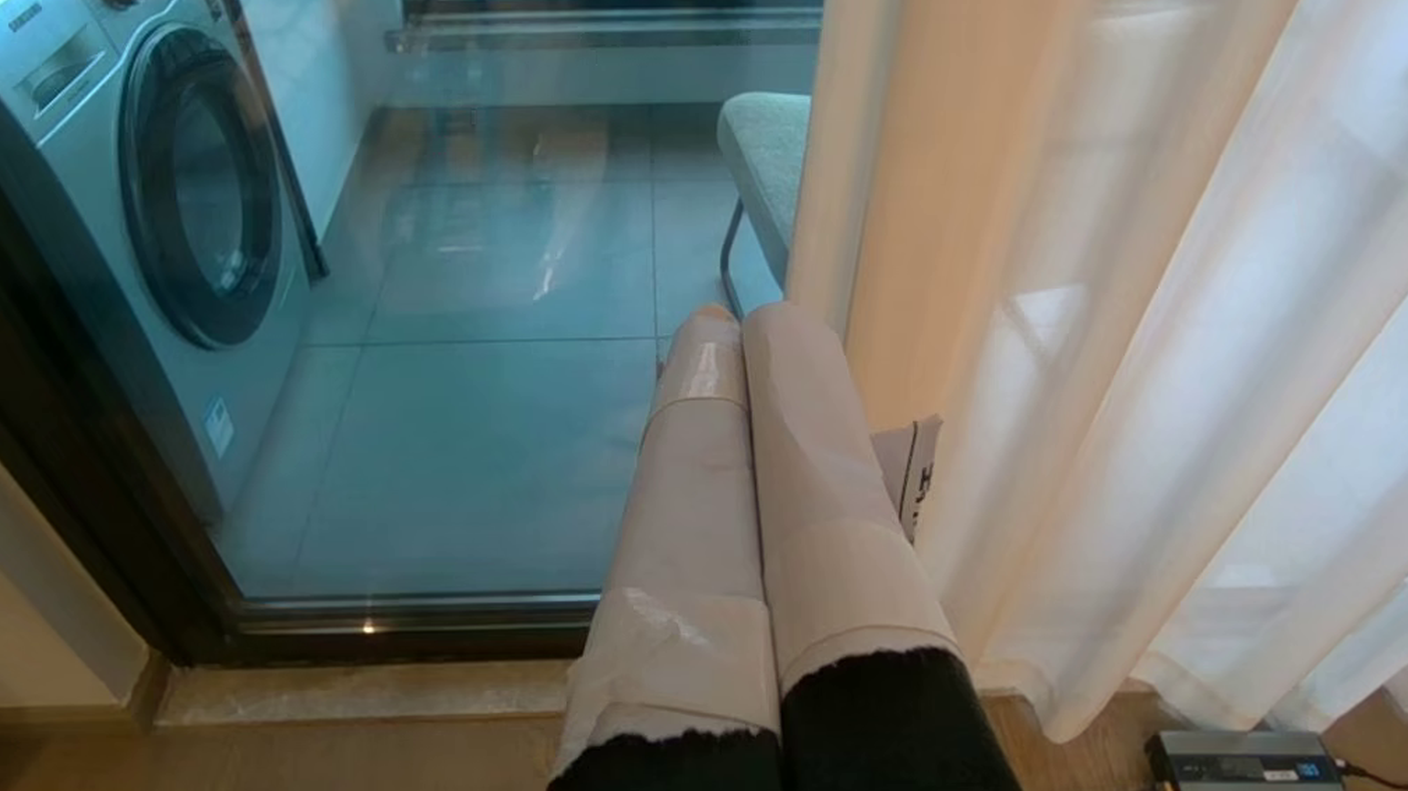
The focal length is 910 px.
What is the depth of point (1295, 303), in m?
0.716
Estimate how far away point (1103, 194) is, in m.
0.611
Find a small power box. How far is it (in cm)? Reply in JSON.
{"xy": [1234, 774], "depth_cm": 118.3}
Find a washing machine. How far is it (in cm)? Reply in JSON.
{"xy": [87, 63], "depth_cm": 71.2}
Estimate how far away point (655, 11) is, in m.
0.680
